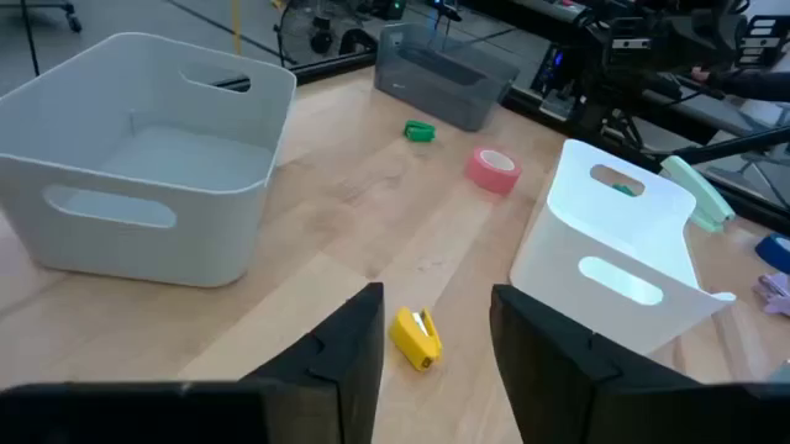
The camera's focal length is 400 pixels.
fingertip move to the small yellow stapler (L/R, U/D, F/B) (millimeters) = 1 to the left, then 91 down, then 115 forward
gap fingertips the red tape roll (millimeters) = 361
